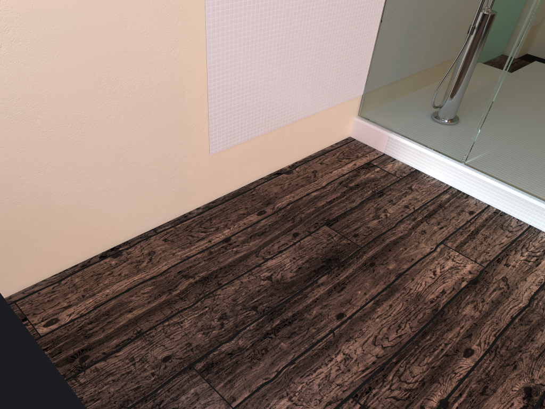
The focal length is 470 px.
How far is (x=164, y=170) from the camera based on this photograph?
1.89 m

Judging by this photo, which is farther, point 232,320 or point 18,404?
point 232,320

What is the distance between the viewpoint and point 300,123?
2365 millimetres

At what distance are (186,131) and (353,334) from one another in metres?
1.00

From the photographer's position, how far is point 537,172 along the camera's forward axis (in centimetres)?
212

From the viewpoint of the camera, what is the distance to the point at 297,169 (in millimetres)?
2475

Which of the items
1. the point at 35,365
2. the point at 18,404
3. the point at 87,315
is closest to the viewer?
the point at 18,404

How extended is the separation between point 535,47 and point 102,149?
173 cm

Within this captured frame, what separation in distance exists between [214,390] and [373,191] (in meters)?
1.30

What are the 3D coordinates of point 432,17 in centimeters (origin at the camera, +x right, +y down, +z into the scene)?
(73, -94, 215)

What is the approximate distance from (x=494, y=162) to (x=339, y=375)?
133 centimetres

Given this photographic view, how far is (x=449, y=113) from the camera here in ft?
7.52

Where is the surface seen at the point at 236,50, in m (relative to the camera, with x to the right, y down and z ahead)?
(-0.14, -0.66, 1.80)

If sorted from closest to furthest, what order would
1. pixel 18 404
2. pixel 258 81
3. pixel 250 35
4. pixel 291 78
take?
pixel 18 404 → pixel 250 35 → pixel 258 81 → pixel 291 78

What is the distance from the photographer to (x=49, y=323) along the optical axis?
164cm

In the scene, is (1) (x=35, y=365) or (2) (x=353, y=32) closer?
(1) (x=35, y=365)

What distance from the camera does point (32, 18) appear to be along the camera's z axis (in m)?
1.25

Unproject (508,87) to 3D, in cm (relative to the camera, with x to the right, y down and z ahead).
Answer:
(102, -59, 204)

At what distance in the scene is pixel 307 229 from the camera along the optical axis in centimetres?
210

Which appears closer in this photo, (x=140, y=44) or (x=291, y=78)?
(x=140, y=44)

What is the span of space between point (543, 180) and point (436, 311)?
0.86m

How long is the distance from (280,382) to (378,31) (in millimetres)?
1781

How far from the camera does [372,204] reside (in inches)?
89.8
